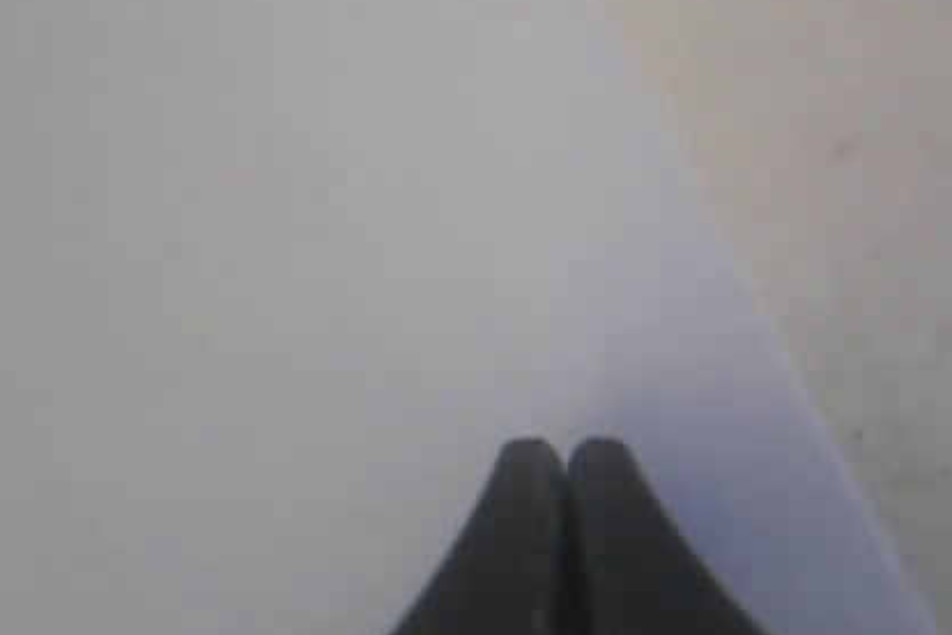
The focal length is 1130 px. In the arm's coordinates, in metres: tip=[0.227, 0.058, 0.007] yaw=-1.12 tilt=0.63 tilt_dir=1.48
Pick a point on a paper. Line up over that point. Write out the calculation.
Paper: pixel (251, 192)
Where the gripper would land: (582, 535)
Offset right in the image ~ -0.051 m
Offset up in the image ~ 0.036 m
Image right, in the arm's axes = (cos(yaw), sin(yaw)) = (cos(-1.12), sin(-1.12)) = (0.436, -0.900)
Image up, in the arm's axes = (-sin(yaw), cos(yaw)) = (0.900, 0.436)
Move = offset right * image right + offset up * image up = -0.051 * (0.436, -0.900) + 0.036 * (0.900, 0.436) = (0.010, 0.062) m
New position = tip + move = (0.227, 0.058) + (0.010, 0.062) = (0.237, 0.120) m
Distance to move = sqrt(0.010**2 + 0.062**2) = 0.063 m
Lined up before the move (within 0.02 m)? 0.063 >= 0.02, so no
